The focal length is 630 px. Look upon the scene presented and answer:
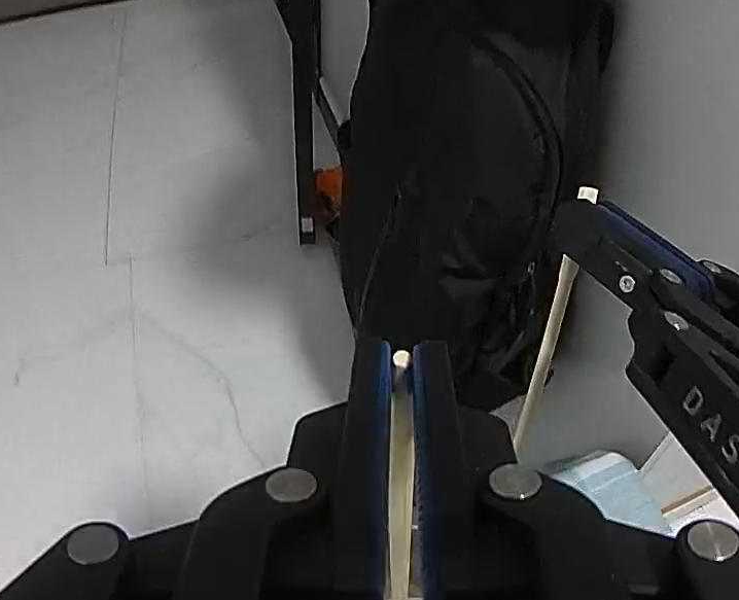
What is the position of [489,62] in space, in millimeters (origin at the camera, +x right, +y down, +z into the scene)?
(76, -150, 379)

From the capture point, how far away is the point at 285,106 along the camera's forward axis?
5.181ft

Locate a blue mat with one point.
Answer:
(594, 483)

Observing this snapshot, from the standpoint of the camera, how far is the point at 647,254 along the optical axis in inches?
6.81

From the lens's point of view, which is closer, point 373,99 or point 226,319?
point 373,99

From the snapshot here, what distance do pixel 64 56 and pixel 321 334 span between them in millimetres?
1432

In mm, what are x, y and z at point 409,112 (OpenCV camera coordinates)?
(30, -143, 470)

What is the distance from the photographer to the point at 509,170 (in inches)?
15.63

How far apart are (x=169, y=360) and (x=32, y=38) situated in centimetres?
156.7

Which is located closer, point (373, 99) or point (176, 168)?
point (373, 99)

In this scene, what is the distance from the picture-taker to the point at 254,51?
179.5cm

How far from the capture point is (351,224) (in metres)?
0.645

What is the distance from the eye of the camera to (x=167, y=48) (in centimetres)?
181.6

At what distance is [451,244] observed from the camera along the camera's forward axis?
45.6cm

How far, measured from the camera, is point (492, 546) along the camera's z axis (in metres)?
0.076

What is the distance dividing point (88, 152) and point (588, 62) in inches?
53.89

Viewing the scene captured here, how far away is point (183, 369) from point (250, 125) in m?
0.732

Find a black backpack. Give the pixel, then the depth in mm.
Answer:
[470, 174], 414 mm

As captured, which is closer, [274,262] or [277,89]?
[274,262]
